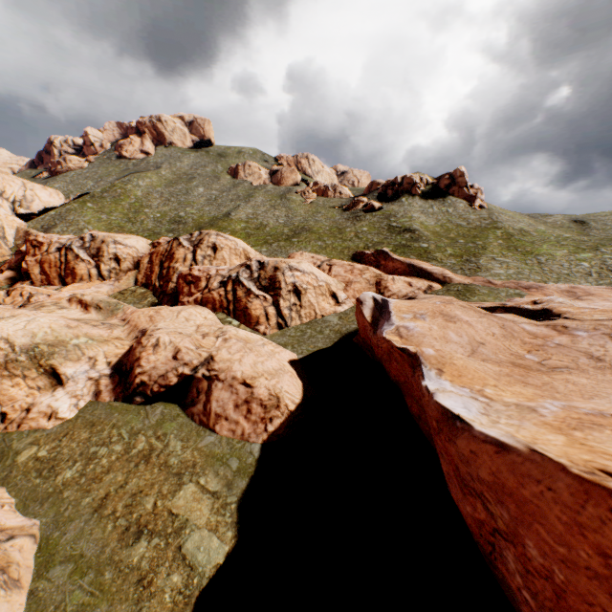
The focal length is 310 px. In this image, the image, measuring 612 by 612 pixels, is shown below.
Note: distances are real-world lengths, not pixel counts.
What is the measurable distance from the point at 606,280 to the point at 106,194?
9663cm

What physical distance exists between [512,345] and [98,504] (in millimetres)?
23357

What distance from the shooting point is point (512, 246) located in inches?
1874

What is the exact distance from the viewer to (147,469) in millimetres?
17219

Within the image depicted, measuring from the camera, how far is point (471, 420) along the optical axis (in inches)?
357

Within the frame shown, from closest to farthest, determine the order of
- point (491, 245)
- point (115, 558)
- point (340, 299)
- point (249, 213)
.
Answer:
point (115, 558), point (340, 299), point (491, 245), point (249, 213)

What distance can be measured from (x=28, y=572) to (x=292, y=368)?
16.3m

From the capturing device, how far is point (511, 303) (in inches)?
1059

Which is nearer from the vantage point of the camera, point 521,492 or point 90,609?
point 521,492

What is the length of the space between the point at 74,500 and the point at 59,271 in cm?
3975

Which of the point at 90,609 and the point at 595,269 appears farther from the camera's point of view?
the point at 595,269

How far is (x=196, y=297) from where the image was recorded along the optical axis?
3341cm

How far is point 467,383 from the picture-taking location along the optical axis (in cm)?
1196

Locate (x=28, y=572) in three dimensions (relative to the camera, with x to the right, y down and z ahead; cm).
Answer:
(-1143, 1096, 1259)

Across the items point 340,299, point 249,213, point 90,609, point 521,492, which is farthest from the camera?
point 249,213

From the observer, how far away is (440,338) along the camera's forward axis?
1717cm

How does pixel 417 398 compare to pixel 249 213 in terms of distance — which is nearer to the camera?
pixel 417 398

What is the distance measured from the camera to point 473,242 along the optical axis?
5044 centimetres

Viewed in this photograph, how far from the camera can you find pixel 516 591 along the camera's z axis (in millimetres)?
8227

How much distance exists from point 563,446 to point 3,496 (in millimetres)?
24521

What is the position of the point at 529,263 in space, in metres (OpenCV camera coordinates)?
(30.21, -5.76, 41.41)

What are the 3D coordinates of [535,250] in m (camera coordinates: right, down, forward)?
(34.15, -8.34, 45.62)

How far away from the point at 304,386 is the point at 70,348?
18.2 meters
